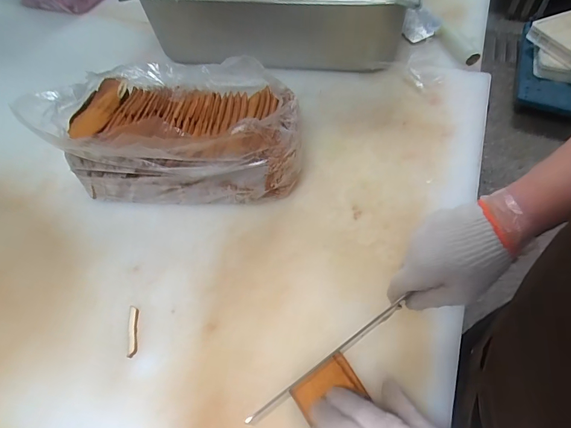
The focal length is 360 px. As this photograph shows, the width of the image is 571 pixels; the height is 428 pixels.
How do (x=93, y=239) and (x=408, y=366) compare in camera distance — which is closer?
(x=408, y=366)

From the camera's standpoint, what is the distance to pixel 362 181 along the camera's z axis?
0.552 m

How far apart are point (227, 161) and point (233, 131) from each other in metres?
0.048

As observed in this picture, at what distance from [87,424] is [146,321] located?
0.382ft

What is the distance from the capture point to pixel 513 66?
70.02 inches

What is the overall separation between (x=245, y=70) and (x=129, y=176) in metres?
0.227

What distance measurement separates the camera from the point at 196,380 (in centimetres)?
41.2

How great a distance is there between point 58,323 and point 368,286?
0.392 meters

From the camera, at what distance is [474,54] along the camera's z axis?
65.9cm

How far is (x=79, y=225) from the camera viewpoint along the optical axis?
55.2cm

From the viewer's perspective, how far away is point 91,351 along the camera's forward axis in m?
0.439

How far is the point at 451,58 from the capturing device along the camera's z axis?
685 millimetres

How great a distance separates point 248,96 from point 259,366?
0.375m

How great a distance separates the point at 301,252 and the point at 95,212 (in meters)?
0.323

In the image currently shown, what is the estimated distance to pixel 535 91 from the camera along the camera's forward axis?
150.8 cm

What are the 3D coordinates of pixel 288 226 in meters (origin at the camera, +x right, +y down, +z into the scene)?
(0.005, 0.018, 0.518)

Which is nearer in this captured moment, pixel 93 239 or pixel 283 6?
pixel 93 239

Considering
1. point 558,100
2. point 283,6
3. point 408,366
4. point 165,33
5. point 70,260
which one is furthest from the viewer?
point 558,100

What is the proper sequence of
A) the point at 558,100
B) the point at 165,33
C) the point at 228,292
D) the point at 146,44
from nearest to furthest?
1. the point at 228,292
2. the point at 165,33
3. the point at 146,44
4. the point at 558,100

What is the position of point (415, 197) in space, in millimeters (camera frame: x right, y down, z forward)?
(190, -24, 526)

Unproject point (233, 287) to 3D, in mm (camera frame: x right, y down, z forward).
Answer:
(-67, 96, 475)

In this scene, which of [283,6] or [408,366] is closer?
[408,366]

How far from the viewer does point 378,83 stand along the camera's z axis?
2.181 ft
